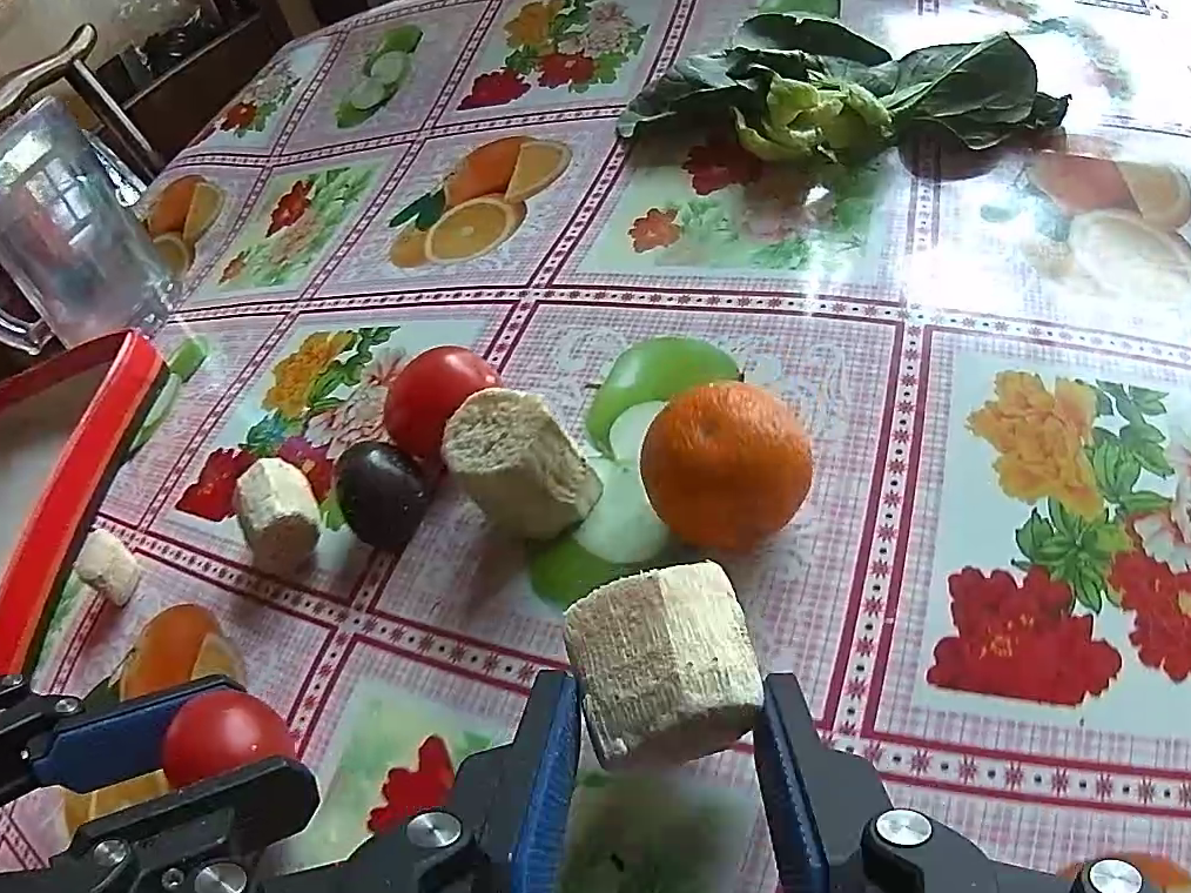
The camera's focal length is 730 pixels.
> For the dark fruit seen at (378, 478), the stationary target, which direction must the orange seen at (724, 457) be moved horizontally in the image?
left
> Hey, quick question: would the orange seen at (724, 457) be too wide for the gripper if the fingers open to 2 centimetres? Answer yes or no.
yes
